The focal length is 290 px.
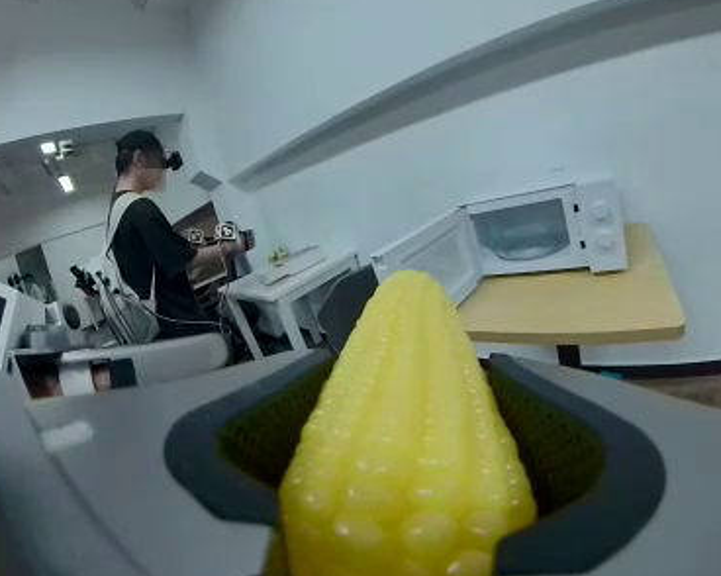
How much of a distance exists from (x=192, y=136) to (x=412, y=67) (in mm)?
2089

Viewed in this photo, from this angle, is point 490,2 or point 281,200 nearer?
point 490,2

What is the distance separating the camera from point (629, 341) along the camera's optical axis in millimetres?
450

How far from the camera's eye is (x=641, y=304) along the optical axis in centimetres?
46.9

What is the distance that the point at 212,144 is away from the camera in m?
2.253

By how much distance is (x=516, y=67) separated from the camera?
2.512 feet

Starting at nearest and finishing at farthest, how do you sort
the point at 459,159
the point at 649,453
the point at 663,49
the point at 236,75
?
the point at 649,453, the point at 663,49, the point at 459,159, the point at 236,75

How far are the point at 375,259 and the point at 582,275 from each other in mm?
565

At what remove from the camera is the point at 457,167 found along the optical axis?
1125 mm

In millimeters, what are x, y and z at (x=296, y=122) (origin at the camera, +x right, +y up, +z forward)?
(-381, 888, 1463)

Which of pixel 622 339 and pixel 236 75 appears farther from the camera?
pixel 236 75

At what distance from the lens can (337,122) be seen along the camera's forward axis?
1420 mm

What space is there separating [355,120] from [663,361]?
1.865 metres

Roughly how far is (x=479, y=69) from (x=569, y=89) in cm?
35.7

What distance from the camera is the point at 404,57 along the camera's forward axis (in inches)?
35.20

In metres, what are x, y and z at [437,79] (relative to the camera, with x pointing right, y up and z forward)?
(0.299, 0.853, 0.986)

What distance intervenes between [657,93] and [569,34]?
0.362m

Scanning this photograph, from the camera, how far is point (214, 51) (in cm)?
178.8

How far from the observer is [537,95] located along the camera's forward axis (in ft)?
2.522

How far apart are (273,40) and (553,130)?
62.86 inches

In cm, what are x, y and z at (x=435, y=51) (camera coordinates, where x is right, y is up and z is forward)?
(24.5, 82.9, 80.5)

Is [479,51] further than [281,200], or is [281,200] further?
[281,200]

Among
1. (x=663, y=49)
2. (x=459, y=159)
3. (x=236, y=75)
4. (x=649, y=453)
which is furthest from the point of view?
(x=236, y=75)
